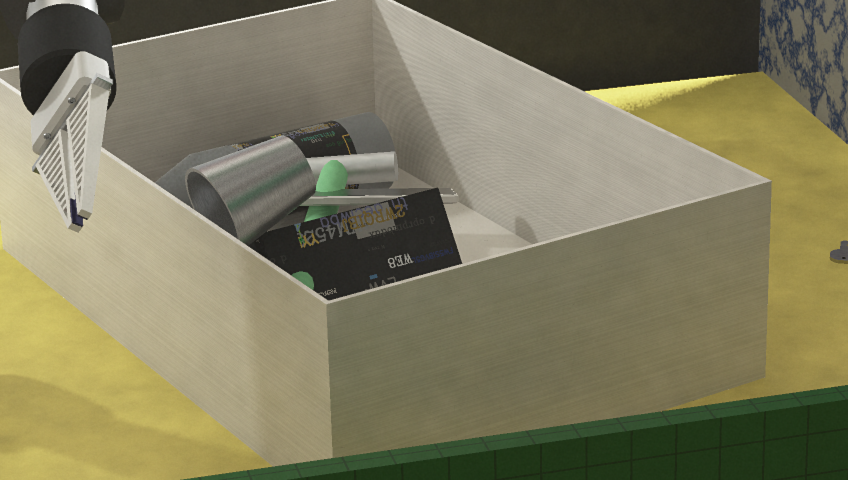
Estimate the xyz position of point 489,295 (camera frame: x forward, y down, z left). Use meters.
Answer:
(1.869, 0.041, -0.048)

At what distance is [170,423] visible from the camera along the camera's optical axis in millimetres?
2001

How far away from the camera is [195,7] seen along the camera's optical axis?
2.582 m

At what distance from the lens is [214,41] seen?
7.784 feet

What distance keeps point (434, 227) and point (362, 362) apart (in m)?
0.313

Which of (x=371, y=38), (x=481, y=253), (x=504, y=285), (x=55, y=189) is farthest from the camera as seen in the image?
(x=371, y=38)

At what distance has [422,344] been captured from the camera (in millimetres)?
1850

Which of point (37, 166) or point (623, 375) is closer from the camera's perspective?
point (37, 166)

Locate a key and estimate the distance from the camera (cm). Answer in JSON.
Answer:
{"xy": [840, 253], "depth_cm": 226.7}

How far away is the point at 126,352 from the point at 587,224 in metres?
0.414

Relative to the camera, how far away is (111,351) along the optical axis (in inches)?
83.61

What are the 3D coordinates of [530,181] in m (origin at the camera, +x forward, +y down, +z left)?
(2.281, -0.052, -0.095)

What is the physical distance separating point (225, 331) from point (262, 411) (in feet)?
0.232

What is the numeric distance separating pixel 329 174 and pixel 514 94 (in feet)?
0.587

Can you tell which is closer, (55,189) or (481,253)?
(55,189)

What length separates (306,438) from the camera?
1.870 metres

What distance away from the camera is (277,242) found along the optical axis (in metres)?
2.052

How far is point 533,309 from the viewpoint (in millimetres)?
1896
